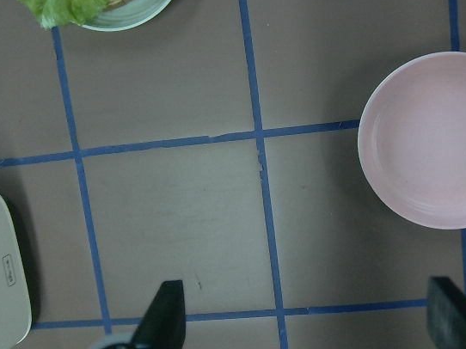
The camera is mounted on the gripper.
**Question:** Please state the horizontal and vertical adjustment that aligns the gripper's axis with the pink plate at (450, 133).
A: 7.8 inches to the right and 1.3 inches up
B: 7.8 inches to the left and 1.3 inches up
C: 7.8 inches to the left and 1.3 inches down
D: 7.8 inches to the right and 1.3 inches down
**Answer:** A

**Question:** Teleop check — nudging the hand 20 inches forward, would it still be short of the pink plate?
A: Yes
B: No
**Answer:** B

